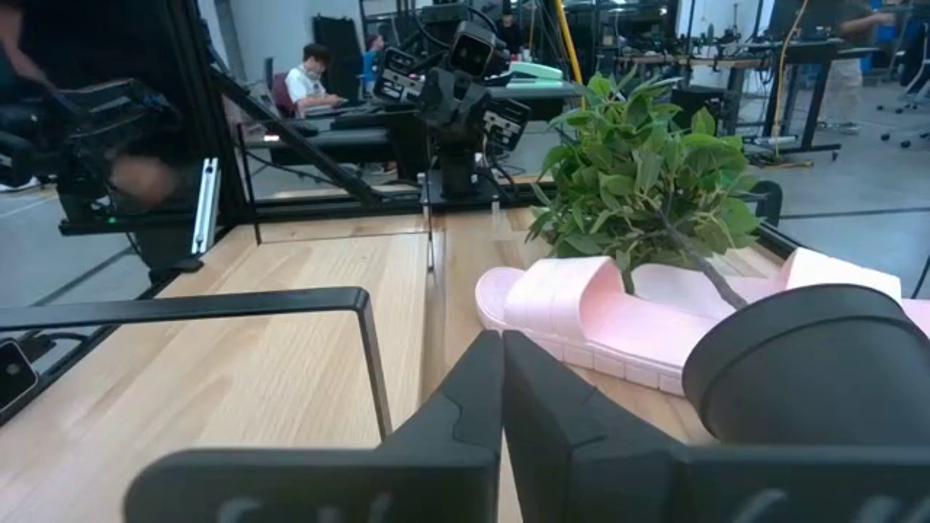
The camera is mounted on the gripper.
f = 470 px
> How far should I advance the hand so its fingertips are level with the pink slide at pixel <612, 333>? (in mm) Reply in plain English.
The forward offset of the pink slide at pixel <612, 333> from the gripper's fingertips along the tool axis is 238 millimeters.
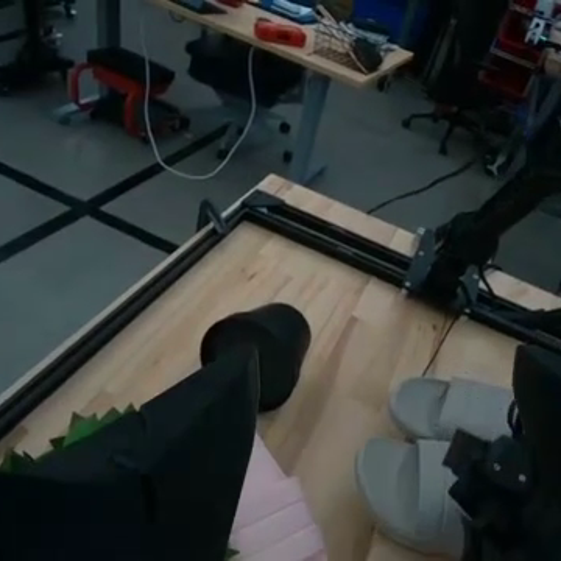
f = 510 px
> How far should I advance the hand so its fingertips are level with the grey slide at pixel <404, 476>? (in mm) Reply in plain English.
The forward offset of the grey slide at pixel <404, 476> from the gripper's fingertips along the tool axis is 311 millimeters.
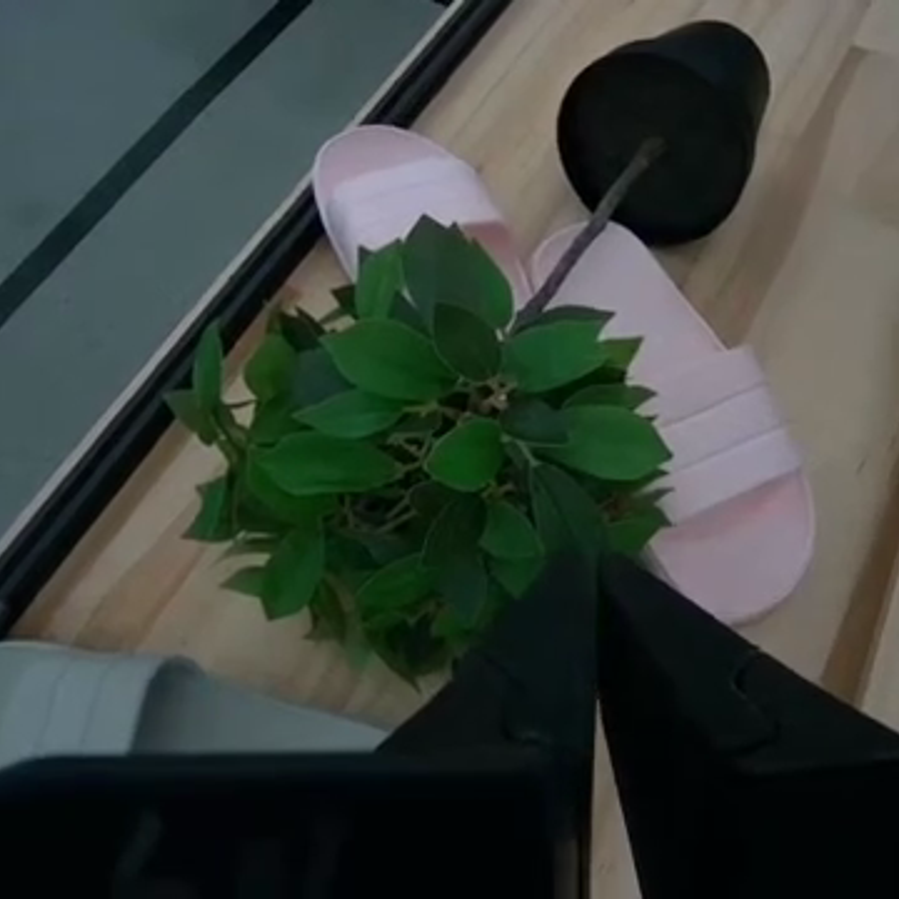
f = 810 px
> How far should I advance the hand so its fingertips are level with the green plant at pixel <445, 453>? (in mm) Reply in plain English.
The forward offset of the green plant at pixel <445, 453> from the gripper's fingertips along the tool axis is 139 millimeters.
